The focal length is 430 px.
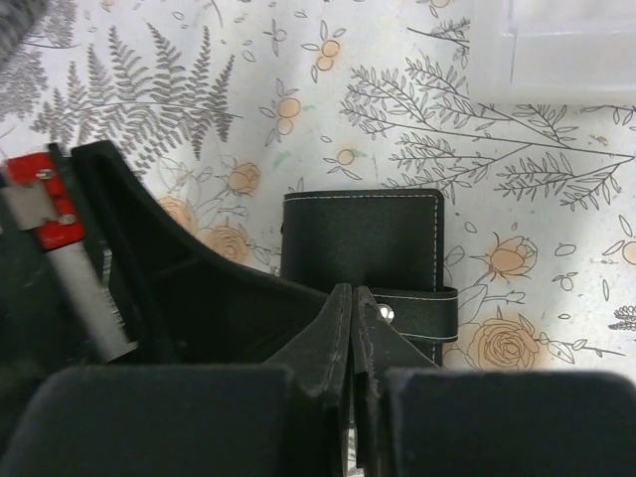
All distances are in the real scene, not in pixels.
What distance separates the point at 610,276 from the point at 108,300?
0.176 m

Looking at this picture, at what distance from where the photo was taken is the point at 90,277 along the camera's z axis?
0.332 ft

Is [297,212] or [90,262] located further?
[297,212]

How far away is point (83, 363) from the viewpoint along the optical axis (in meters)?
0.101

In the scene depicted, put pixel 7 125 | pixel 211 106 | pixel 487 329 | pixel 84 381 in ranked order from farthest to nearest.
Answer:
pixel 7 125 → pixel 211 106 → pixel 487 329 → pixel 84 381

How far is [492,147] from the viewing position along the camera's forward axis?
0.605ft

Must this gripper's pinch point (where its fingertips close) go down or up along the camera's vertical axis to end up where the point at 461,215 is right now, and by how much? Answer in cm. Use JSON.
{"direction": "up", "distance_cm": 3.0}

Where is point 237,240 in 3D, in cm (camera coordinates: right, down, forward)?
(-4.2, 0.1, 23.1)

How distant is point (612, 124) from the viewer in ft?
0.545

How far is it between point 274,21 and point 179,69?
64 millimetres

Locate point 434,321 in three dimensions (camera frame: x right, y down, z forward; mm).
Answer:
(48, 34, 171)

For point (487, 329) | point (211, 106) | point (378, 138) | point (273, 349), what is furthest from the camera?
point (211, 106)

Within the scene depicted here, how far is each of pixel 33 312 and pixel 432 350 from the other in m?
0.138

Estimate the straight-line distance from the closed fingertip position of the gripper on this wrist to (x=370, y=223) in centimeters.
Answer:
4.6

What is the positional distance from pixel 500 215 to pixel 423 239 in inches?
1.46

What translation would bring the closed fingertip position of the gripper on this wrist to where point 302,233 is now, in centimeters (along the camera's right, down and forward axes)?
(-1.9, -2.2, 4.8)

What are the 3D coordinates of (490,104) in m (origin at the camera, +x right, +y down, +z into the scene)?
(0.077, -0.060, 0.186)

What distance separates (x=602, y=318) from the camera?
0.162 m

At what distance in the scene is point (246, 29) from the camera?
24.1 centimetres

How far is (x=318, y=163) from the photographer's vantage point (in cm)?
21.7

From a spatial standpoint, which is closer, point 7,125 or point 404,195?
point 404,195

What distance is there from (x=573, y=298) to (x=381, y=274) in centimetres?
8.0

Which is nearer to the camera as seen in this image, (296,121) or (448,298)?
(448,298)

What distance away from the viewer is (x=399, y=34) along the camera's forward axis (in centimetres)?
20.6

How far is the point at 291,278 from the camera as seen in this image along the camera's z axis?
0.199 metres

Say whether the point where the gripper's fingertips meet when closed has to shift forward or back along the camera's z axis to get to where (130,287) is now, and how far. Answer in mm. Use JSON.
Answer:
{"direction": "back", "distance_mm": 39}

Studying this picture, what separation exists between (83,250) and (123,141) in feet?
0.625
